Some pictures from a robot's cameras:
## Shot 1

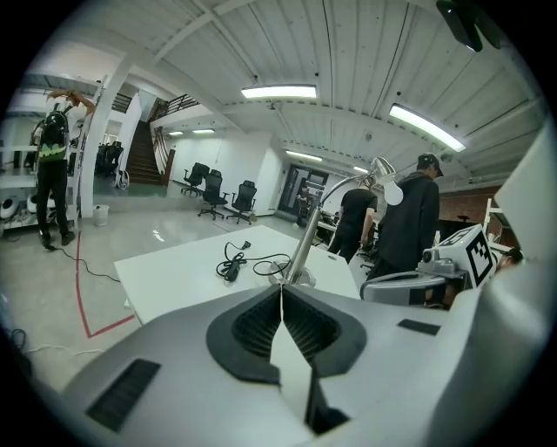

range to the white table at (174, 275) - 0.25 meters
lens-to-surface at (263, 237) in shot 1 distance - 0.72 meters
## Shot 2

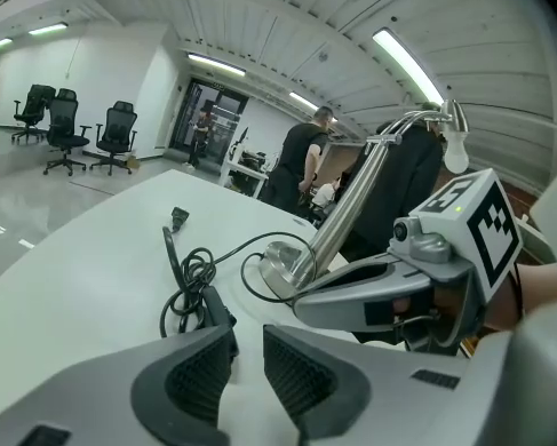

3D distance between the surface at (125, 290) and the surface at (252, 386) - 0.14 meters
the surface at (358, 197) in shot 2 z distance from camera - 0.23 meters
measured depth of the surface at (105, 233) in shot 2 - 0.15 meters
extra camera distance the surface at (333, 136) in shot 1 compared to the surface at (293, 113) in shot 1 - 0.61 meters
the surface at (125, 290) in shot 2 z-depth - 0.11 meters
